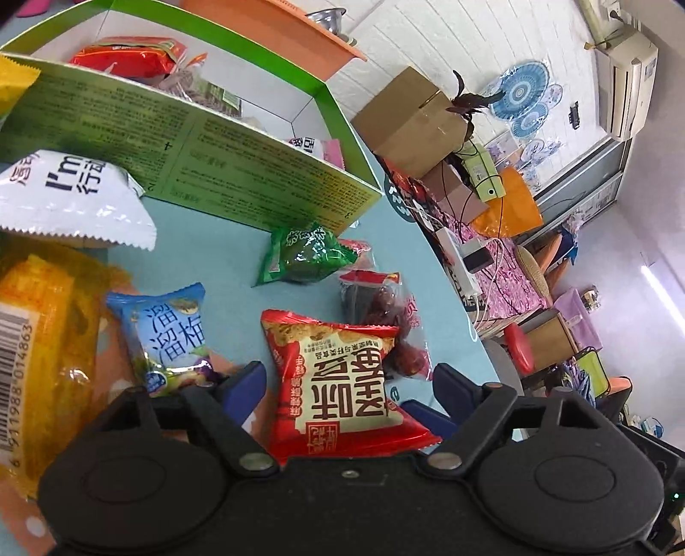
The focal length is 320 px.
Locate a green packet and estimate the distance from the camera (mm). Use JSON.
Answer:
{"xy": [306, 256], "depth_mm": 181}

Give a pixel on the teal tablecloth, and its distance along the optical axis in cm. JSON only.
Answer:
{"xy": [205, 243], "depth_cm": 17.1}

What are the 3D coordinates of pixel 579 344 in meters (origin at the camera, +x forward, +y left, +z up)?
(2.040, -1.817, -0.416)

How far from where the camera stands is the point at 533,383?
1881mm

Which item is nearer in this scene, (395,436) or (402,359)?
(395,436)

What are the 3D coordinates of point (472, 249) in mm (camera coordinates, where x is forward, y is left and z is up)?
(712, -287, 103)

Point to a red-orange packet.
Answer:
[128,58]

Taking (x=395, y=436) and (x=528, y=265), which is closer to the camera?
(x=395, y=436)

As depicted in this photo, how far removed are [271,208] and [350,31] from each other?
630 millimetres

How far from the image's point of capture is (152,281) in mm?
134

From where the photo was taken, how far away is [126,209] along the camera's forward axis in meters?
0.086

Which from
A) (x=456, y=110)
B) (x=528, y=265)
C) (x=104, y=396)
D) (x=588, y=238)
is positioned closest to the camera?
(x=104, y=396)

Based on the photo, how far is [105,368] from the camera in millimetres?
98

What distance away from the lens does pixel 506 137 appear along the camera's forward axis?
43.44 inches

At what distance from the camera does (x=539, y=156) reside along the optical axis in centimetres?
133.4

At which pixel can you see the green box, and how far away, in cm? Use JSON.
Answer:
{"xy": [213, 170], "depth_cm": 15.4}

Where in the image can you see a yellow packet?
[38,342]

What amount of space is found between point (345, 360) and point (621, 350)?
3738 millimetres

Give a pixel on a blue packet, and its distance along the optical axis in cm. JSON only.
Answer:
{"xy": [165, 334], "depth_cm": 10.8}

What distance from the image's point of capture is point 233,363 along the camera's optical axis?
0.146m

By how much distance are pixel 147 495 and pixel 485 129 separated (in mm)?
1305

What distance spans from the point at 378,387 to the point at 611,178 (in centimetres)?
303.2

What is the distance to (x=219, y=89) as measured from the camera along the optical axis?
21.4 centimetres
